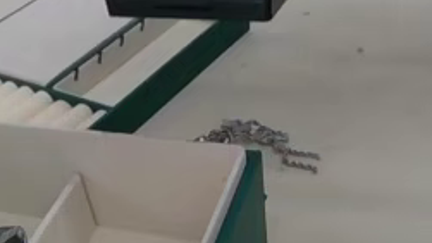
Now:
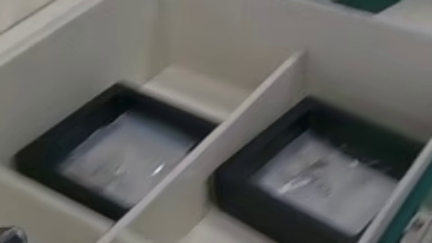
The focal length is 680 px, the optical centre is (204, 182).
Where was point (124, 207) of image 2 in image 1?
out of view
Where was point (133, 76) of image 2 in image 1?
out of view
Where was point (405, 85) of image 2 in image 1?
[181, 191]
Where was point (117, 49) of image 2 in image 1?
out of view
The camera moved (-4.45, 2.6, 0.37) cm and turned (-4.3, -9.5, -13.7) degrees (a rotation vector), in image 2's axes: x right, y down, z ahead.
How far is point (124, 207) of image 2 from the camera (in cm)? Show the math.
Same point in image 1: out of view, so can't triangulate
Depth ≈ 26.3 cm
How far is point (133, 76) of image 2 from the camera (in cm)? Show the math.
Same point in image 1: out of view, so can't triangulate
Depth ≈ 33.4 cm
